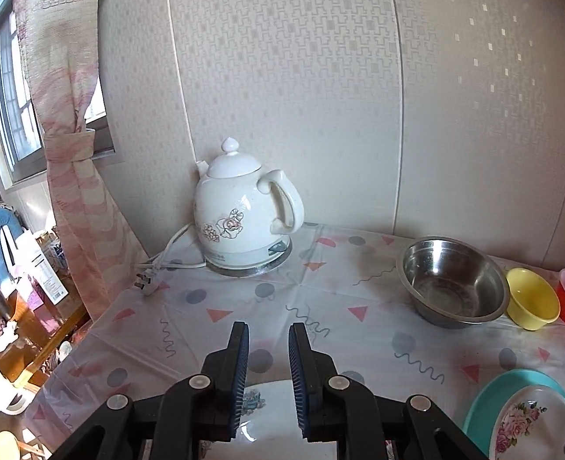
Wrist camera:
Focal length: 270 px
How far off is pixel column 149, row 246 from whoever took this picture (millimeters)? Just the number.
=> 704
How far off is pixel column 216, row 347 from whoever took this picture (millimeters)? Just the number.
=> 296
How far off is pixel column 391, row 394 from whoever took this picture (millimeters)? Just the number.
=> 225
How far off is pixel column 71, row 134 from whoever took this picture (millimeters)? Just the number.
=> 359
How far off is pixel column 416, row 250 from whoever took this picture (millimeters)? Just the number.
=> 366
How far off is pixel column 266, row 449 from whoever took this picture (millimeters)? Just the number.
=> 186
